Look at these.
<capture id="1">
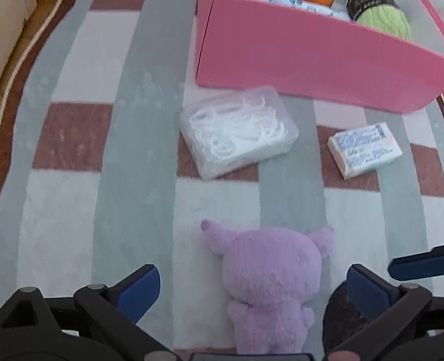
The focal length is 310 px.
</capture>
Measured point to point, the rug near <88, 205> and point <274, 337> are 17.2 centimeters apart.
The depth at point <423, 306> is 7.4 centimeters.
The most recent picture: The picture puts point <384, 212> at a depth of 28.5 centimeters.
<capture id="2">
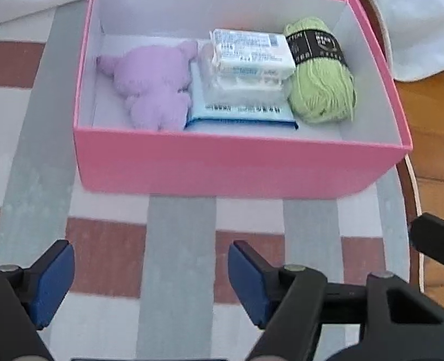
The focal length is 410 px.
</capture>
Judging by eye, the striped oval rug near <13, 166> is 34.7 centimeters from the camera.
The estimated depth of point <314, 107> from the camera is 41.0 centimeters.
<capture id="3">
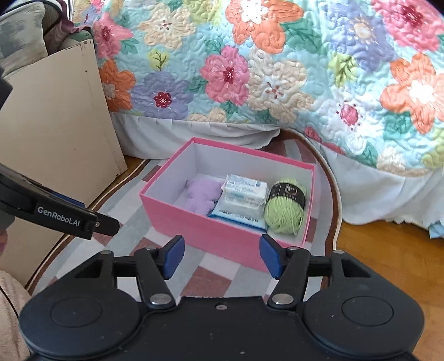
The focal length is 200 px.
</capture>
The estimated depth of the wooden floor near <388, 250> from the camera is 35.7 centimeters.
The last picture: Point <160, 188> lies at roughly 40.1 centimeters from the camera.
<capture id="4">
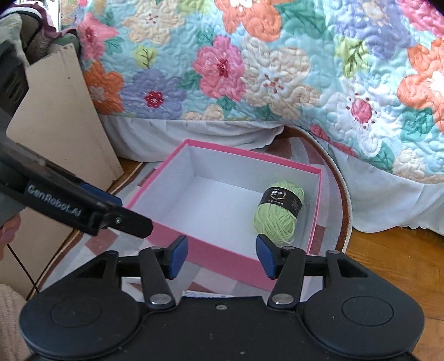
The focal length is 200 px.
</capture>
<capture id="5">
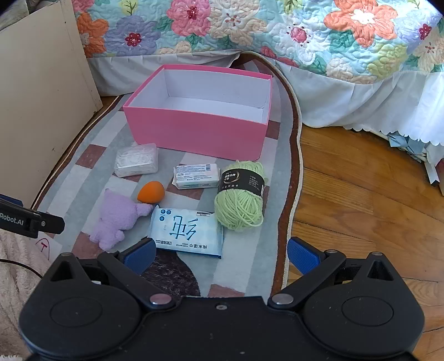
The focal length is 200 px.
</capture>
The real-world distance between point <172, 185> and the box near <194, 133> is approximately 10.8 centimeters.
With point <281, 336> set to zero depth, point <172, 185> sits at 34.9 centimeters.
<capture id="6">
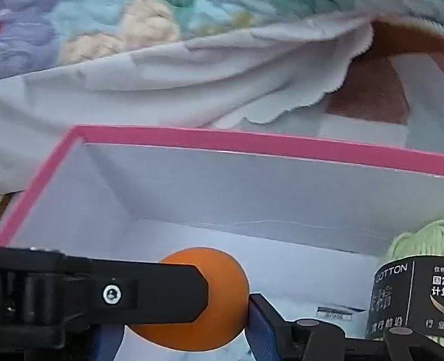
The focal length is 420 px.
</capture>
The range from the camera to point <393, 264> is 20.6 centimeters.
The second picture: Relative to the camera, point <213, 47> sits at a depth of 36.6 centimeters.
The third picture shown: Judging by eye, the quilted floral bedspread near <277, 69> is 32.5 centimeters from the camera.
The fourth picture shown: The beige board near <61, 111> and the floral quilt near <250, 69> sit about 39.0 centimeters from each other.
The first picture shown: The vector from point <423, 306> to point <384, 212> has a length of 23.5 centimeters.
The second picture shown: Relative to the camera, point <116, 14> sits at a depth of 41.0 centimeters.
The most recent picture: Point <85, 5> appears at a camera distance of 30.5 centimeters.
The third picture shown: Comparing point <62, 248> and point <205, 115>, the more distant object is point <205, 115>.
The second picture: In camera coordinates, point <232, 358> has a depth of 32.9 centimeters.
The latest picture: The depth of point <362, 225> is 25.1 centimeters.
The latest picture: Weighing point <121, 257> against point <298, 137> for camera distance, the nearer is point <298, 137>.
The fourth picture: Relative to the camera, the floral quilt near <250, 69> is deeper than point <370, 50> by 13.4 centimeters.
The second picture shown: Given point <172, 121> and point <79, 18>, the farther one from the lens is point <79, 18>.
